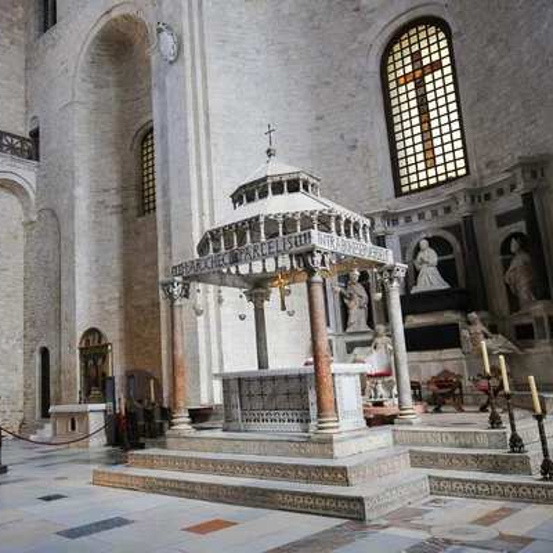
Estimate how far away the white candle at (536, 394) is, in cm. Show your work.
Edge pixels: (531, 375), (539, 414)
Actual size: about 37.0 cm
Apparent size = sqrt((539 - 531)^2 + (414 - 375)^2) = 40 px
Focal length: about 570 px
Depth = focal length * actual size / apparent size = 570 * 37.0 / 40 = 527.2 cm
